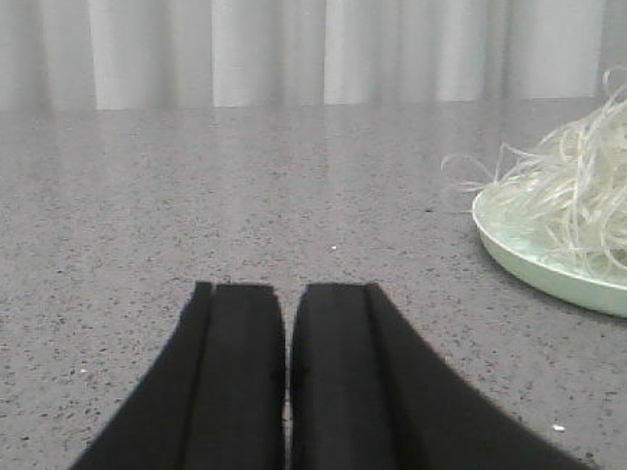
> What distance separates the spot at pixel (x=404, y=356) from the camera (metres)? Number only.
0.092
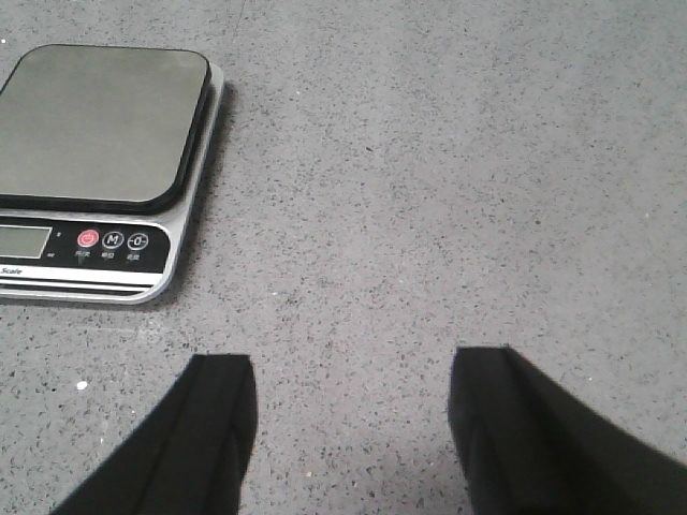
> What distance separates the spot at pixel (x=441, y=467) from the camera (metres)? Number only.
0.266
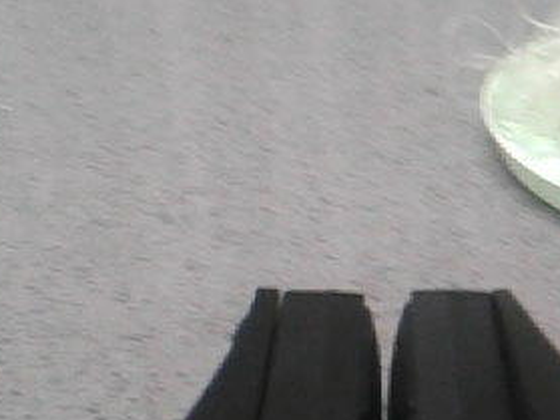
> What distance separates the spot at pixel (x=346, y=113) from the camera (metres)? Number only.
0.479
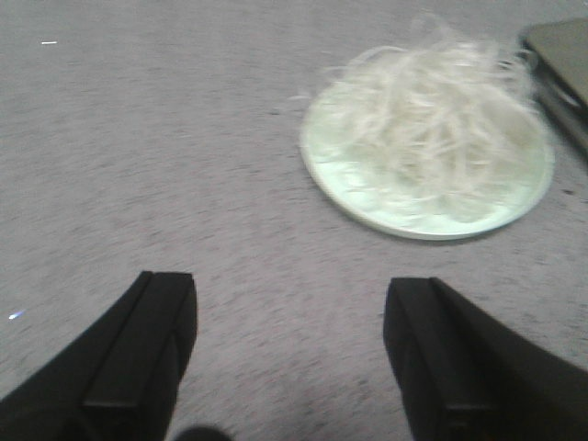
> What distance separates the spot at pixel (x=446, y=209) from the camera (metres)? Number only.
0.303
